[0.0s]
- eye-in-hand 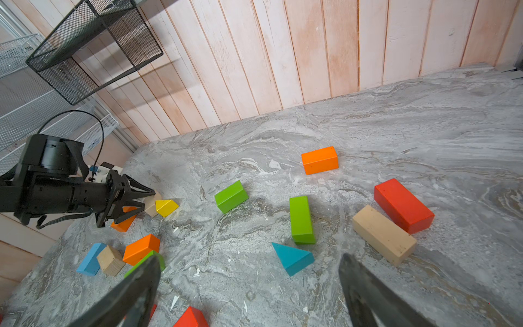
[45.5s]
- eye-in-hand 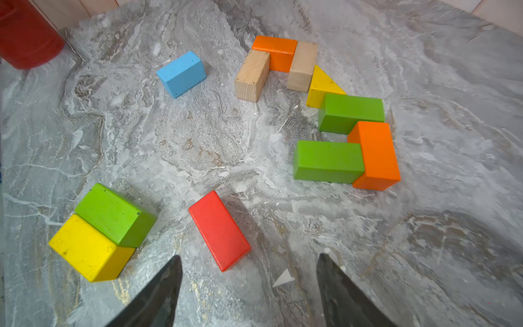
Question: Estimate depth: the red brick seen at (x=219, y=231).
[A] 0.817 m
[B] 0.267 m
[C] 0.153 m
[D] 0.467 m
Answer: C

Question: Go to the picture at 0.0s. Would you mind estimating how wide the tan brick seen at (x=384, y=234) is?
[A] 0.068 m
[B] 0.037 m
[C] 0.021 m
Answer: B

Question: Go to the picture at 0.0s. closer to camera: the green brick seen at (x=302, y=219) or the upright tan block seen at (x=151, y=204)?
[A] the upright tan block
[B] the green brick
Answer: B

